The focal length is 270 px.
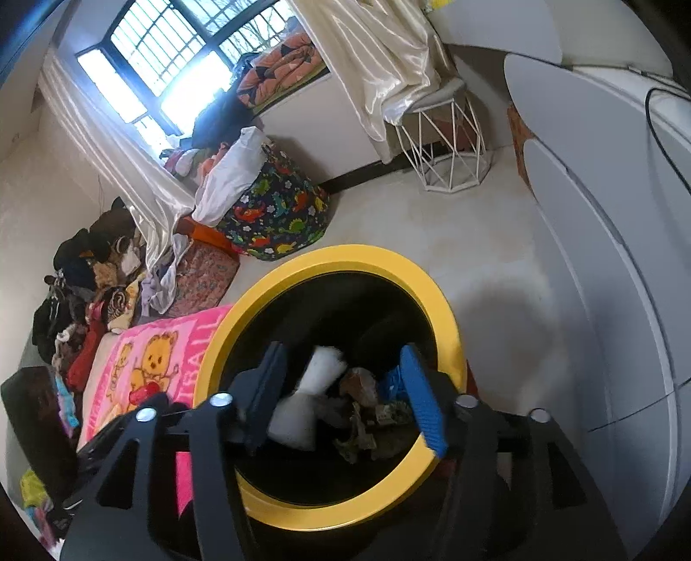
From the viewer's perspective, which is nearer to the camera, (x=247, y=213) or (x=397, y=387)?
(x=397, y=387)

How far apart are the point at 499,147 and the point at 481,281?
0.804 metres

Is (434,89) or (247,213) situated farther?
(247,213)

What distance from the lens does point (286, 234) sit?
3.989 feet

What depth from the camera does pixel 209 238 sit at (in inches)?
60.73

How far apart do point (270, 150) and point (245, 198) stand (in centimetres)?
26.1

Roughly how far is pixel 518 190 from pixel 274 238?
1.101m

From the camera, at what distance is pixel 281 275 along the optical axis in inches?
11.82

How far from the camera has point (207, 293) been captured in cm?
139.3

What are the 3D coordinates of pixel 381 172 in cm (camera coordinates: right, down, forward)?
(20.5, -59.5, 133.5)

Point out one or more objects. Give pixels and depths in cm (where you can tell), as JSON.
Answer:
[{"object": "white foam net", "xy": [311, 396]}, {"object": "crumpled wrapper", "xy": [361, 387], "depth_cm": 38.7}]

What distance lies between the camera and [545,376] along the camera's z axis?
18.57 inches

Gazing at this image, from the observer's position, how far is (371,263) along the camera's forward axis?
0.815 ft

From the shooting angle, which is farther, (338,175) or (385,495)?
(338,175)

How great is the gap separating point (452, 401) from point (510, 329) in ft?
2.176

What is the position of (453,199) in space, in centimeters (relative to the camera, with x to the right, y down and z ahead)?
(45.2, -34.4, 99.5)

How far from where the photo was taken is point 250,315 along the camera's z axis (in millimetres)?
299

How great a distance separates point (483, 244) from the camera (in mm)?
800
